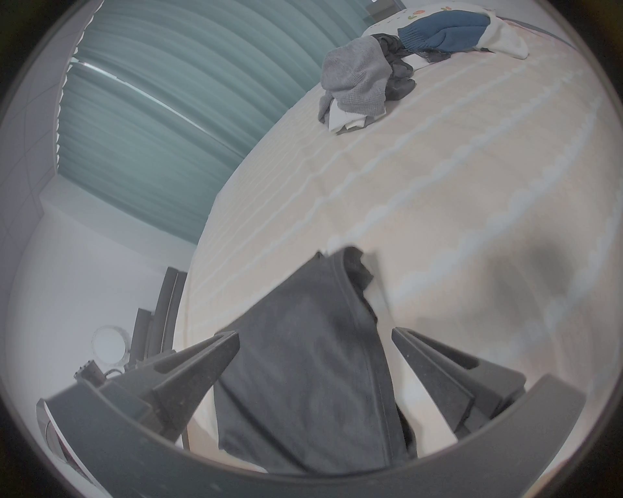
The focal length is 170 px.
please estimate depth for the spot at pixel (297, 194)
[centimetres] -> approx. 30.2cm
The spot at pixel (406, 183) or the spot at pixel (262, 201): which one is farther away from the camera? -> the spot at pixel (262, 201)
Does the camera see the spot at pixel (369, 223) at a greater distance than the spot at pixel (219, 244)? Reply YES or NO. -> NO
Pick the nearer of the spot at pixel (343, 105) and the spot at pixel (436, 183). -> the spot at pixel (436, 183)
